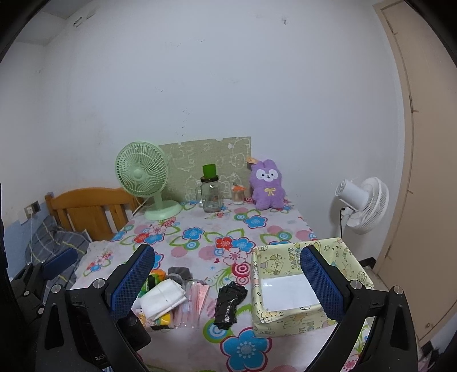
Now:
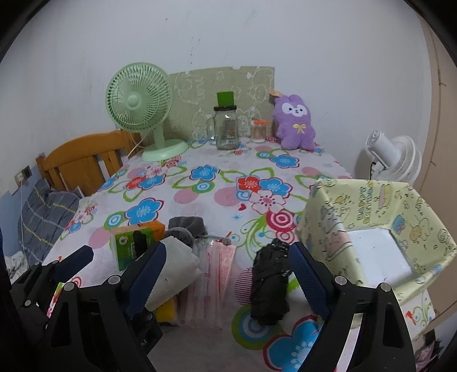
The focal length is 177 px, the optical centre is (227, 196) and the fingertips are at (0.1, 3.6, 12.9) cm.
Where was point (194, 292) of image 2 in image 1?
[182, 309]
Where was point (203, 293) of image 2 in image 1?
[187, 310]
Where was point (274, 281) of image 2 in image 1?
[227, 304]
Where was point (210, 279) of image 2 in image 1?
[191, 302]
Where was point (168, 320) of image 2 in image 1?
[167, 325]
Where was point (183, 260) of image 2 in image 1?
[175, 291]
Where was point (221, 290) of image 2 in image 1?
[198, 309]
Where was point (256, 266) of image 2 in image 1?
[218, 297]
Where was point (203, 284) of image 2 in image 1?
[187, 305]
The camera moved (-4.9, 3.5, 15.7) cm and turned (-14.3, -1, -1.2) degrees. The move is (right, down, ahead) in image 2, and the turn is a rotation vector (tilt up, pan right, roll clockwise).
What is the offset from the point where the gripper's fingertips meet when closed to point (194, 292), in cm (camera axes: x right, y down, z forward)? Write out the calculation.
In image 1: (182, 309)
Lens distortion: too large to triangulate
Depth ≈ 16.2 cm
Right of the camera ≈ -3.4 cm
Down from the camera ≈ 9.9 cm
From the fingertips = (right, down, depth) - fingertips = (-3.4, 9.9, 16.2) - (0.1, 3.6, 12.9) = (-3.5, 6.3, 3.3) cm
If I closed now, would that point be between the fingertips? no
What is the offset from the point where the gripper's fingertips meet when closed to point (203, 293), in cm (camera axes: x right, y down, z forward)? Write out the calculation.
In image 1: (187, 310)
Lens distortion: too large to triangulate
Depth ≈ 16.2 cm
Right of the camera ≈ -2.4 cm
Down from the camera ≈ 10.1 cm
From the fingertips = (right, down, depth) - fingertips = (-2.4, 10.1, 16.2) - (0.1, 3.6, 12.9) = (-2.5, 6.5, 3.3) cm
If I closed now, would that point be between the fingertips? no
